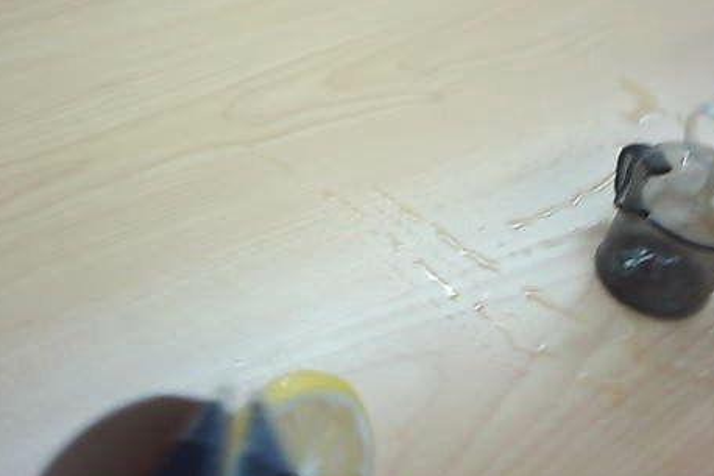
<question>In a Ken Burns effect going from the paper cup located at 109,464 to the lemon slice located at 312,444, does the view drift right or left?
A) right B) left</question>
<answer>A</answer>
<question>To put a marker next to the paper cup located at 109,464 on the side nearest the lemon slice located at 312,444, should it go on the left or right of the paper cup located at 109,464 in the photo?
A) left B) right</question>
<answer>B</answer>
